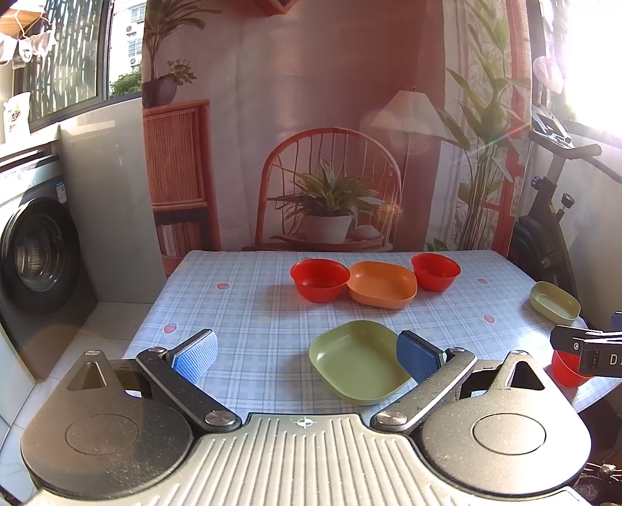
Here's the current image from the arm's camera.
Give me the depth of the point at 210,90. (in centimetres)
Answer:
I'd say 64.0 centimetres.
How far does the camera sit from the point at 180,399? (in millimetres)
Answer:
64 millimetres from the camera.
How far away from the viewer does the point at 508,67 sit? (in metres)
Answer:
About 0.626 metres from the camera.
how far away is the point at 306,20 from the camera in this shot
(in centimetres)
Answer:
That's 56.9 centimetres.
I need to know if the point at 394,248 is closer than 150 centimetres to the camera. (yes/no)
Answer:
yes
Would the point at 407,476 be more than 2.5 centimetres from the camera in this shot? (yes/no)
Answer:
yes
